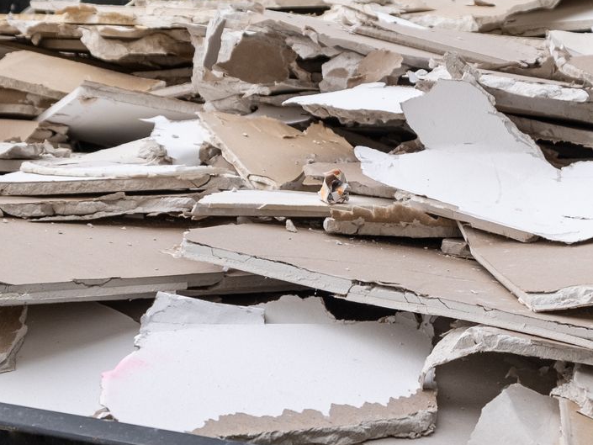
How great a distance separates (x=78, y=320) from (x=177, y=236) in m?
0.25

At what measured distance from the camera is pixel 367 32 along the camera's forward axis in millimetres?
3176

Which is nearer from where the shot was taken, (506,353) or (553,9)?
(506,353)

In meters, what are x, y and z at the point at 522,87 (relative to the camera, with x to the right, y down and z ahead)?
(0.36, -0.22, 2.68)

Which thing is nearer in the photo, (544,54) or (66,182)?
(66,182)

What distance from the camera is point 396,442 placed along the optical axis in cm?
189

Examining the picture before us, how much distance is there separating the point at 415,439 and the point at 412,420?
26 millimetres

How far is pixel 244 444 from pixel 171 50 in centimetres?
214

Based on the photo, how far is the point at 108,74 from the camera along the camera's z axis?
3548 millimetres

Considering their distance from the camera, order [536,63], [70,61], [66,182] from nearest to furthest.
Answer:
1. [66,182]
2. [536,63]
3. [70,61]

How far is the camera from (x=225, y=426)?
1.85 m

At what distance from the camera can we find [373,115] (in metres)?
2.72

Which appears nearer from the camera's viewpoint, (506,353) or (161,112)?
(506,353)

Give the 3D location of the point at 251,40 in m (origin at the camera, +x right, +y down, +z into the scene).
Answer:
(-0.08, -0.34, 3.18)

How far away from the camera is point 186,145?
2.84 m

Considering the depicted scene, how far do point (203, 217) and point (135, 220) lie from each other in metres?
0.10

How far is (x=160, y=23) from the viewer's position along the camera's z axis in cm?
356

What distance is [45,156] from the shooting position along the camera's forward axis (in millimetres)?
3024

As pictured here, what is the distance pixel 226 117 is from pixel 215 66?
0.34m

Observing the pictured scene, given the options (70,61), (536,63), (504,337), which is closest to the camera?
(504,337)

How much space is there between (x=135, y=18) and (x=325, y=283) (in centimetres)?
170

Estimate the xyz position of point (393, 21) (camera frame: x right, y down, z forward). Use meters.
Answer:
(0.19, -0.39, 3.28)

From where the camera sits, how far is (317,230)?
7.58 ft
